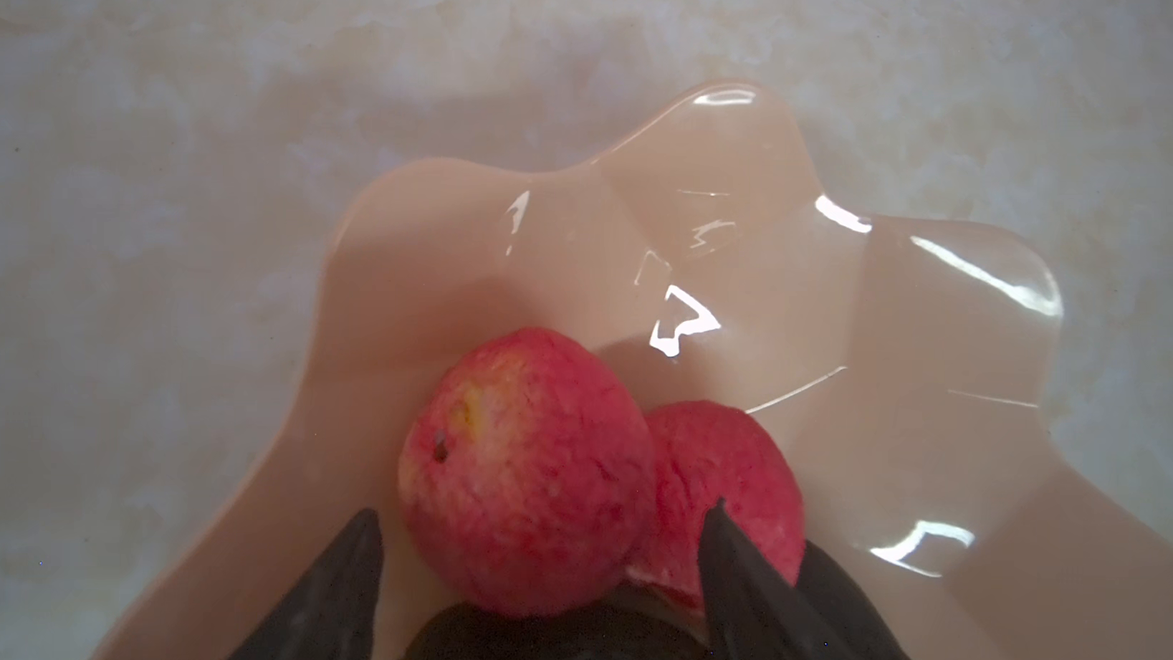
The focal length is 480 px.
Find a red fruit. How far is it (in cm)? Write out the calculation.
Location: (524, 464)
Opposite edges: (424, 409), (633, 541)
Span in the image = sqrt((633 - 424)^2 + (541 - 409)^2) = 247 px
Real span ≈ 5.1 cm
Distance from the camera = focal length * real span / span in the image = 480 * 5.1 / 247 = 9.9 cm
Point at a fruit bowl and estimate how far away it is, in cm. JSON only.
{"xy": [873, 332], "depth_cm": 15.5}
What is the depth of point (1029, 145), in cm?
25.2
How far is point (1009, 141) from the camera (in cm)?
25.0
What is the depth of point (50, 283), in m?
0.14
